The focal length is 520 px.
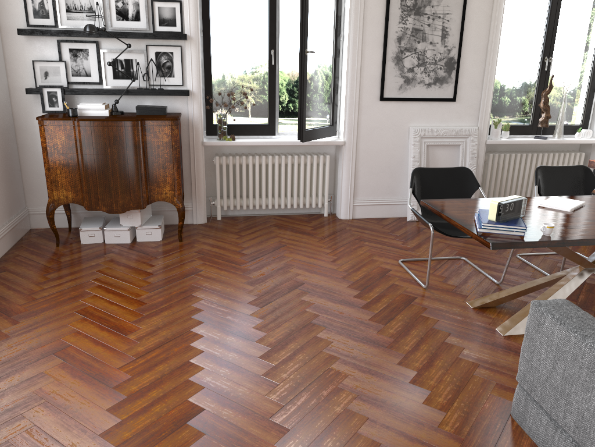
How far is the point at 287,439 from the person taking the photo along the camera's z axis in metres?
2.44

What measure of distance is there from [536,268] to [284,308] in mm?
2390

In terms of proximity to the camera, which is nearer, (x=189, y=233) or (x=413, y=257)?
(x=413, y=257)

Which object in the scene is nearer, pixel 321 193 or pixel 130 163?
pixel 130 163

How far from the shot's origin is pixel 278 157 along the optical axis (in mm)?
5772

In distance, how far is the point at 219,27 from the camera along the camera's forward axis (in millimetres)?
5398

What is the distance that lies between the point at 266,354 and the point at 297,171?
10.1ft

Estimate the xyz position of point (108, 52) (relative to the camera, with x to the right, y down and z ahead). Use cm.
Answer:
(-184, -177, 500)

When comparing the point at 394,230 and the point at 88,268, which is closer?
the point at 88,268

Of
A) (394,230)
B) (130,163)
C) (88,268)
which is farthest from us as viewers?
(394,230)

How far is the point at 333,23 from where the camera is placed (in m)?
5.48

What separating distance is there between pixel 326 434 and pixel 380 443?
26cm

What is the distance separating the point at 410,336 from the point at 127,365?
1788 mm

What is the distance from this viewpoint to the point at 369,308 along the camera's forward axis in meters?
3.78

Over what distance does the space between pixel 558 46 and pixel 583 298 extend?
3.54 m

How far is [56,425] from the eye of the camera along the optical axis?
8.20 ft

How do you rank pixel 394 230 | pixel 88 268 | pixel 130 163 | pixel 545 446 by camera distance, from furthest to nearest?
pixel 394 230, pixel 130 163, pixel 88 268, pixel 545 446

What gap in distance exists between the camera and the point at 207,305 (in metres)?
3.78

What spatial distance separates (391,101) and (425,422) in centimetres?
394

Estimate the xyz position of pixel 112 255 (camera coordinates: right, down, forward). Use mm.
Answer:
(-1692, 192, 4710)

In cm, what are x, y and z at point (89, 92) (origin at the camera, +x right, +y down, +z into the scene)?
(-201, -136, 496)

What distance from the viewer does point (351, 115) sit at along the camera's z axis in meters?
5.62

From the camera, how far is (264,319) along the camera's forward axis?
3585 millimetres
